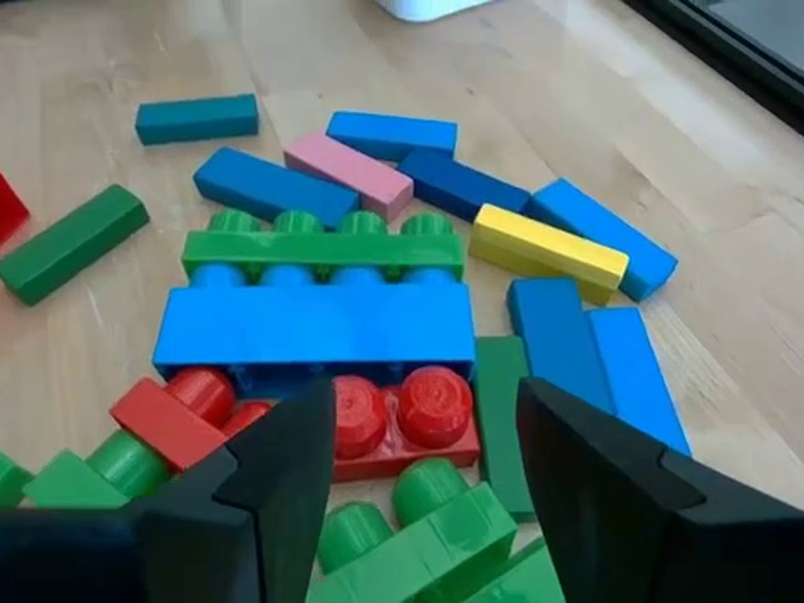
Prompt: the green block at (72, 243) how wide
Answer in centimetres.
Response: ~2.7 centimetres

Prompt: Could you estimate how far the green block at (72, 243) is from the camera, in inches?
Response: ~10.6 inches

